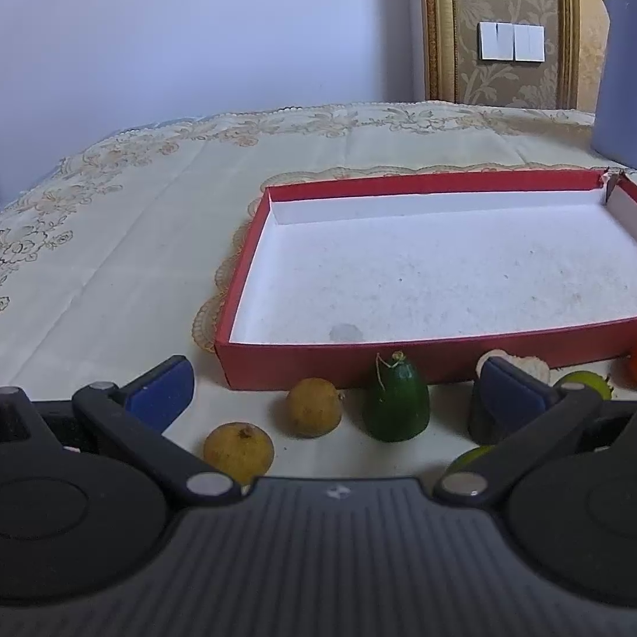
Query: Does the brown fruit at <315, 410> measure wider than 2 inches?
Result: Nope.
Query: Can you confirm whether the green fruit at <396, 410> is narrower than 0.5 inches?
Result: Nope.
